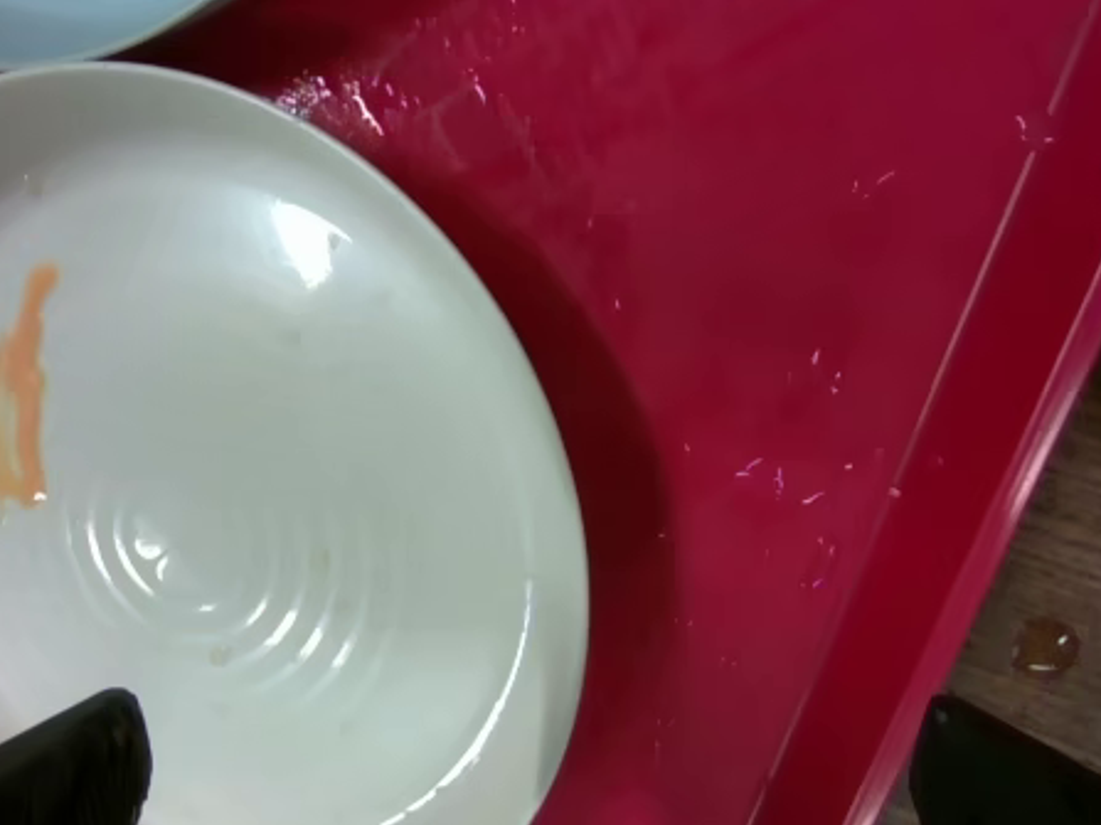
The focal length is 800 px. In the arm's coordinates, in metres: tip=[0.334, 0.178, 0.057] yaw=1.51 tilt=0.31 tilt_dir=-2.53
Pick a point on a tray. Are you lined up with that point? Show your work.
Tray: at (796, 208)
Where the gripper would land: (590, 570)
Error right in the picture ≈ 0.033 m
Error up in the picture ≈ 0.066 m
Picture right, in the arm's axes = (cos(yaw), sin(yaw)) = (cos(1.51), sin(1.51)) = (0.061, 0.998)
Picture up, in the arm's axes = (-sin(yaw), cos(yaw)) = (-0.998, 0.061)
Move = error right * picture right + error up * picture up = 0.033 * (0.061, 0.998) + 0.066 * (-0.998, 0.061) = (-0.064, 0.037) m
Goal = tip + move = (0.334, 0.178) + (-0.064, 0.037) = (0.270, 0.215) m
Length of the move = sqrt((-0.064)^2 + 0.037^2) = 0.074 m
Lined up (within 0.02 m)? 0.074 >= 0.02, so no
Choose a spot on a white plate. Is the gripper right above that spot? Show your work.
White plate: at (294, 560)
Where the gripper would land: (590, 570)
Error right in the picture ≈ -0.062 m
Error up in the picture ≈ -0.004 m
Picture right, in the arm's axes = (cos(yaw), sin(yaw)) = (cos(1.51), sin(1.51)) = (0.061, 0.998)
Picture up, in the arm's axes = (-sin(yaw), cos(yaw)) = (-0.998, 0.061)
Move = error right * picture right + error up * picture up = -0.062 * (0.061, 0.998) + (-0.004) * (-0.998, 0.061) = (0.000, -0.062) m
Goal = tip + move = (0.334, 0.178) + (0.000, -0.062) = (0.334, 0.116) m
Length of the move = sqrt(0.000^2 + (-0.062)^2) = 0.062 m
Lined up (within 0.02 m)? 0.062 >= 0.02, so no
